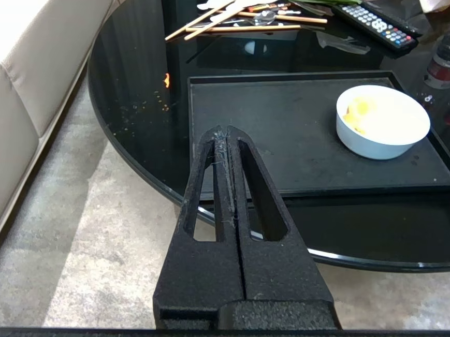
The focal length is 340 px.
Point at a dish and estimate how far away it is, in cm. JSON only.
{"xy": [382, 121], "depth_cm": 51.2}
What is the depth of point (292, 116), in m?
0.54
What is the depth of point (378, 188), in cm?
43.3
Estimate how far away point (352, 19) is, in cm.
72.3
